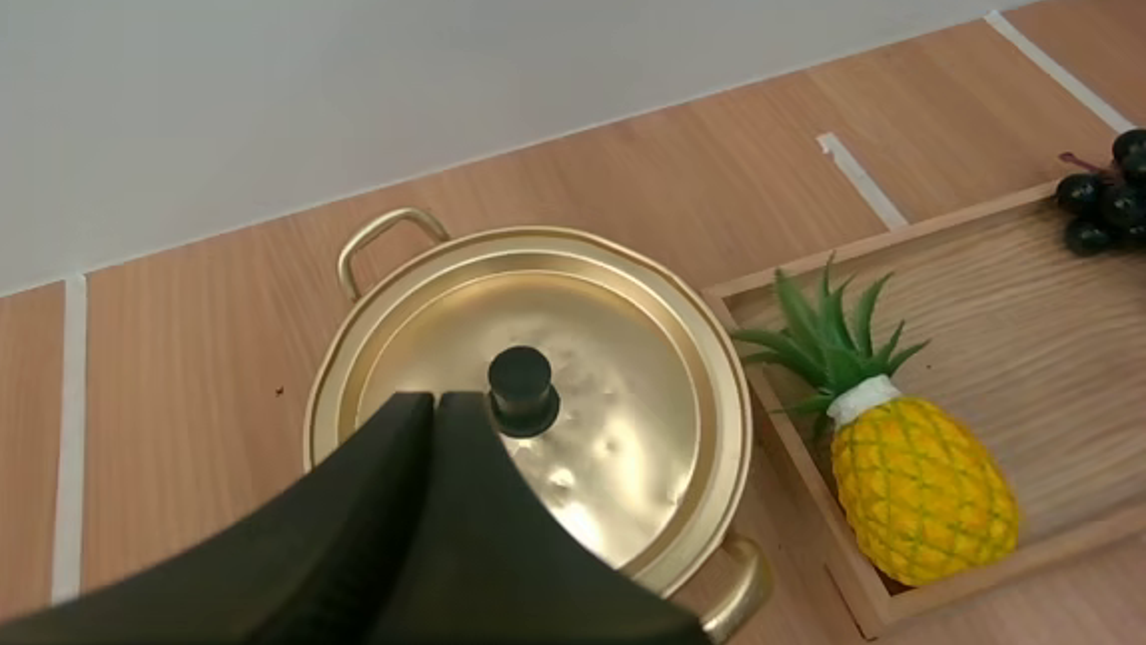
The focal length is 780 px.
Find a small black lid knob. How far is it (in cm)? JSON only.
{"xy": [522, 388], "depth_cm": 27.7}
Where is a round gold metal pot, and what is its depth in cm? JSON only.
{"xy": [639, 354], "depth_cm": 31.3}
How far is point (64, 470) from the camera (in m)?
0.377
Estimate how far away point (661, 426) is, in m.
0.293
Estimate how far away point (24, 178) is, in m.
0.394
